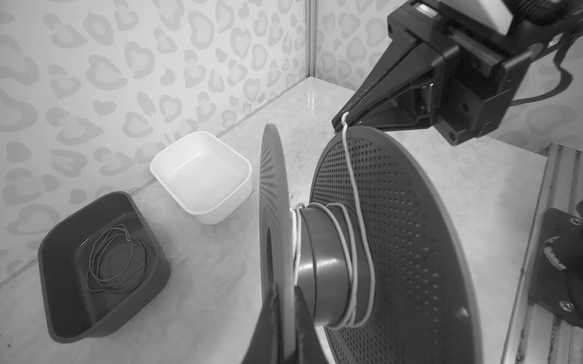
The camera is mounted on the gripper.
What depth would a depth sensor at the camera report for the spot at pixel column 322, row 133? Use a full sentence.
Judging by eye, the spot at pixel column 322, row 133 is 23.5 in from the camera.
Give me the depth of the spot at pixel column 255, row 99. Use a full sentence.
The depth of the spot at pixel column 255, row 99 is 28.1 in.
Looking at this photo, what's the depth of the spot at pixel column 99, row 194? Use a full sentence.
The z-distance from the camera to the spot at pixel column 99, row 194 is 19.4 in.
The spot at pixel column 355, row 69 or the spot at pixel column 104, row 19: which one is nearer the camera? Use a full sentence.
Of the spot at pixel column 104, row 19 and the spot at pixel column 355, row 69, the one nearer the lens is the spot at pixel column 104, row 19.
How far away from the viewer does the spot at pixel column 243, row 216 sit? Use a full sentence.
The camera is separated from the spot at pixel column 243, row 216 by 17.8 in.
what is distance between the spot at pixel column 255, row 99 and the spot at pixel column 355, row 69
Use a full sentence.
Measured point to point, the spot at pixel column 255, row 99 and the spot at pixel column 355, row 69 are 14.8 in apart.
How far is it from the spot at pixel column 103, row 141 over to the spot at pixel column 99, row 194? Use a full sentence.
The distance of the spot at pixel column 103, row 141 from the spot at pixel column 99, row 194 is about 5.0 in.
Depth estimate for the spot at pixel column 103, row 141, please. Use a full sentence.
The range from the camera to the spot at pixel column 103, row 141 is 17.9 in.
